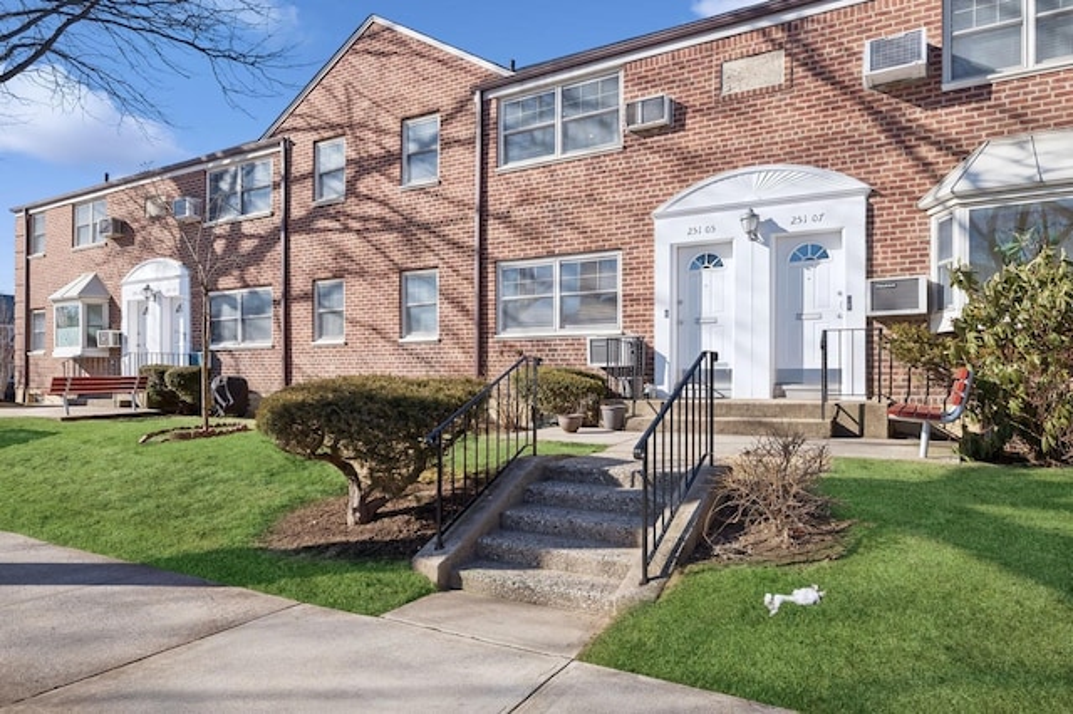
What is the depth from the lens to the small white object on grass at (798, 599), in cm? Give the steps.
Edges: (764, 606), (824, 590)
Physical span parallel to the image plane ~ 34.0 cm
Span in pixels = sqrt((824 - 764)**2 + (606 - 590)**2) = 62 px
Focal length ~ 700 px
Depth = focal length * physical span / span in pixels = 700 * 34.0 / 62 = 383.9 cm
